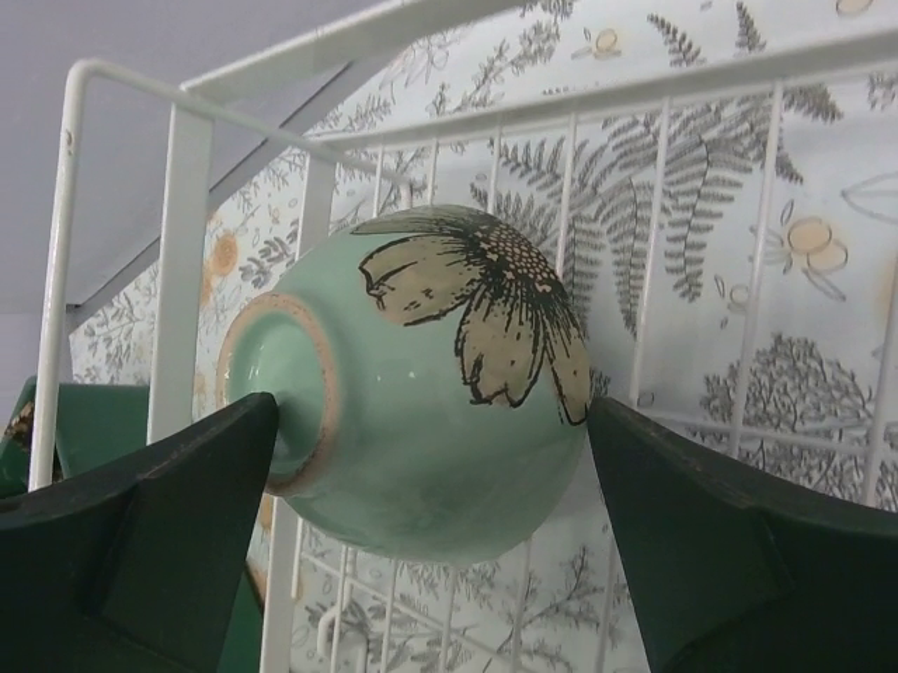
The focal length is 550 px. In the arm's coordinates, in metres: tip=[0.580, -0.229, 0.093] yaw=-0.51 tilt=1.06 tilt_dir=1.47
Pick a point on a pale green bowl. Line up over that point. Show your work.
Pale green bowl: pixel (416, 349)
Spot straight below the gripper: (433, 408)
Offset right in the picture ≈ 0.015 m, after correcting for the viewing angle (in raw pixels, the point is left of the landing spot)
Offset up in the picture ≈ 0.015 m
Picture right, in the arm's axes = (cos(yaw), sin(yaw)) = (cos(-0.51), sin(-0.51)) = (0.873, -0.488)
Picture up, in the arm's axes = (-sin(yaw), cos(yaw)) = (0.488, 0.873)
Move = offset right × picture right + offset up × picture up = 0.015 × (0.873, -0.488) + 0.015 × (0.488, 0.873) = (0.020, 0.006) m
New position = tip + move = (0.580, -0.229) + (0.020, 0.006) = (0.600, -0.223) m
Length of the move = √(0.020² + 0.006²) = 0.021 m
Lined up before moving (within 0.02 m)? 0.021 ≥ 0.02, so no
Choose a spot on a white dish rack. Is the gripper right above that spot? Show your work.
White dish rack: pixel (394, 24)
Spot straight below the gripper: (433, 408)
Offset right in the picture ≈ 0.012 m, after correcting for the viewing angle (in raw pixels, the point is left of the landing spot)
Offset up in the picture ≈ 0.087 m
Picture right, in the arm's axes = (cos(yaw), sin(yaw)) = (cos(-0.51), sin(-0.51)) = (0.873, -0.488)
Picture up, in the arm's axes = (-sin(yaw), cos(yaw)) = (0.488, 0.873)
Move = offset right × picture right + offset up × picture up = 0.012 × (0.873, -0.488) + 0.087 × (0.488, 0.873) = (0.053, 0.070) m
New position = tip + move = (0.580, -0.229) + (0.053, 0.070) = (0.633, -0.159) m
Length of the move = √(0.053² + 0.070²) = 0.088 m
Lined up (within 0.02 m)? 0.088 ≥ 0.02, so no
